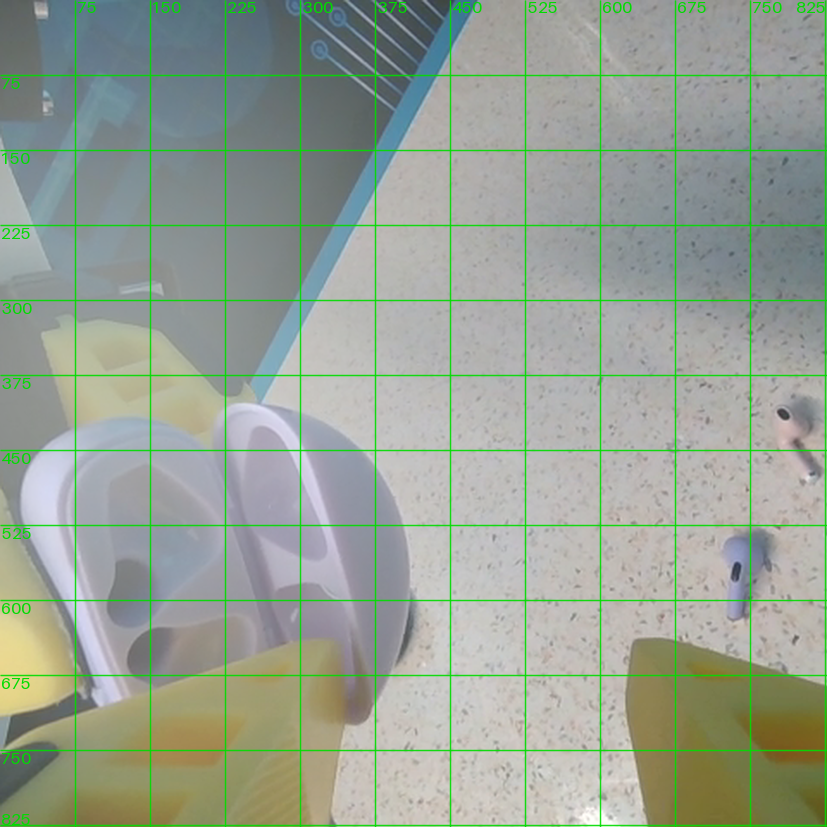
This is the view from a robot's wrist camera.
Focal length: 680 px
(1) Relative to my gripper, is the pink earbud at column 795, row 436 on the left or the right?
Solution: Right
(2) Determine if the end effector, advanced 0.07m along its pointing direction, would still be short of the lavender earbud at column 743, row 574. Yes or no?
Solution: Yes
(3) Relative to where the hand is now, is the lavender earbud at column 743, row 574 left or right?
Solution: Right
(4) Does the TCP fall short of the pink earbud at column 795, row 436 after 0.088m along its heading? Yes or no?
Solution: Yes
